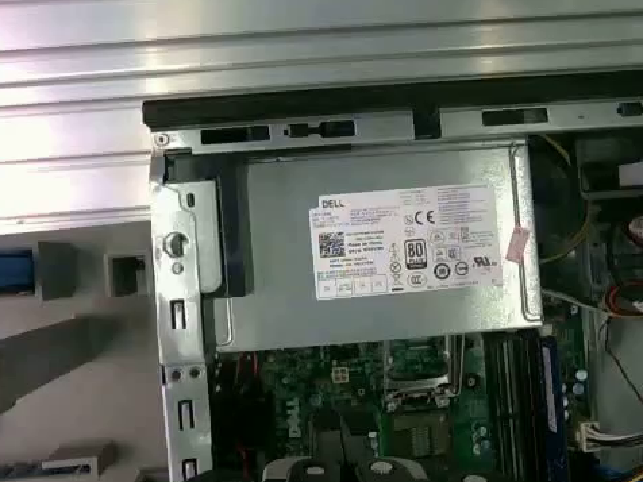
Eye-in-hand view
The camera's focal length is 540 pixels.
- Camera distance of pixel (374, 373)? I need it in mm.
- About 360 millimeters.
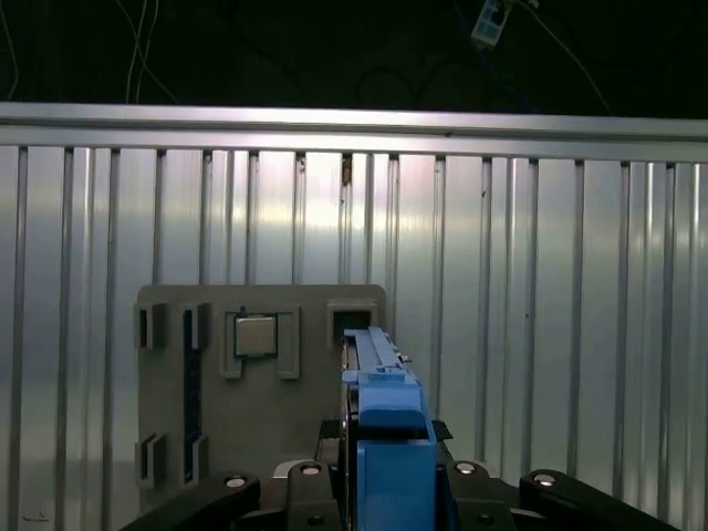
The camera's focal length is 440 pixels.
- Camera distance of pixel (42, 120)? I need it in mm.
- About 374 millimeters.
